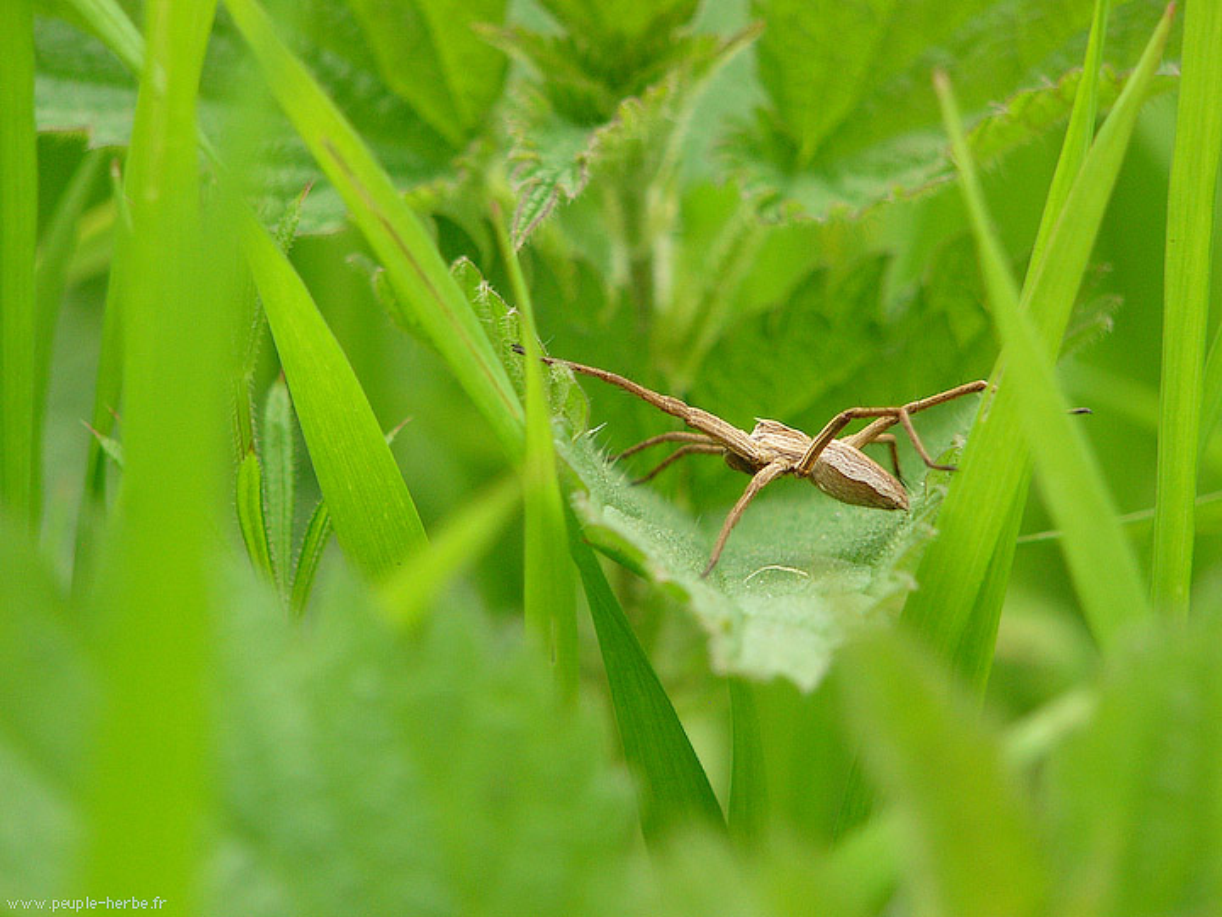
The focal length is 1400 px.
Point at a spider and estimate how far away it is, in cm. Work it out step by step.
Location: (790, 447)
Opposite edges: (515, 348), (952, 467)
Span in the image = √((952 − 515)² + (467 − 348)²) = 453 px
Actual span ≈ 3.5 cm
Distance = focal length × actual span ÷ span in the image = 1400 × 3.5 ÷ 453 = 10.8 cm
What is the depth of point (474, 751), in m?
0.066
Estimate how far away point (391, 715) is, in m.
0.066
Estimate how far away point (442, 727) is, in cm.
6.6
